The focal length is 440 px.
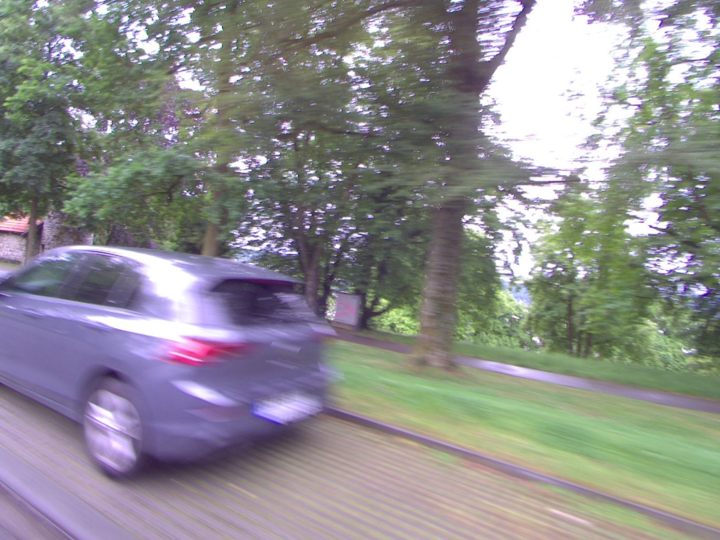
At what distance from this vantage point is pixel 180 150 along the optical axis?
13.7m

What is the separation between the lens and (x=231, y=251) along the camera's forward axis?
20924mm

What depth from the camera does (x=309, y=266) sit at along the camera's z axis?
18.5 m

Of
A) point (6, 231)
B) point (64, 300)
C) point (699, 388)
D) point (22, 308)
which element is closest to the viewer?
point (64, 300)

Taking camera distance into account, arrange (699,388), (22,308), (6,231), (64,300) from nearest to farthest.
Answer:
(64,300), (22,308), (699,388), (6,231)

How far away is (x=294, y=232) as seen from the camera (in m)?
20.5

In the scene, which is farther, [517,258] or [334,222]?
[517,258]

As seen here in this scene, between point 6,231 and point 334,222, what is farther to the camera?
point 6,231

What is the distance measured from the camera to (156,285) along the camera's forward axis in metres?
2.98

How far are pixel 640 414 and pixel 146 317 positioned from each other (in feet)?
29.3

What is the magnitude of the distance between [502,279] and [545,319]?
10548mm

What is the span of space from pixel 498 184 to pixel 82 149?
18.6m

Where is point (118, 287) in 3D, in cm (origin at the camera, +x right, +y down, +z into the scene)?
(-170, 12, 310)

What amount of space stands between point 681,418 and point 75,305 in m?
10.3

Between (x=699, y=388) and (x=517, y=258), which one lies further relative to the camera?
(x=517, y=258)

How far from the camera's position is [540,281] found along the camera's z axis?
29163 mm

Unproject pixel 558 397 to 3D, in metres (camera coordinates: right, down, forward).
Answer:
(3.90, 2.40, 8.71)

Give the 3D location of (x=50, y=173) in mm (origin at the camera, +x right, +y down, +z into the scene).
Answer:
(-11626, -3482, 16625)

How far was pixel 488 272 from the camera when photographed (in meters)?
19.4

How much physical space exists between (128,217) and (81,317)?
1651 centimetres

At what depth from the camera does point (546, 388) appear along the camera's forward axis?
993cm

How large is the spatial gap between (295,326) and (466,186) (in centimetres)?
368

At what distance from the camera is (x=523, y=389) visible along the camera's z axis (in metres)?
8.88
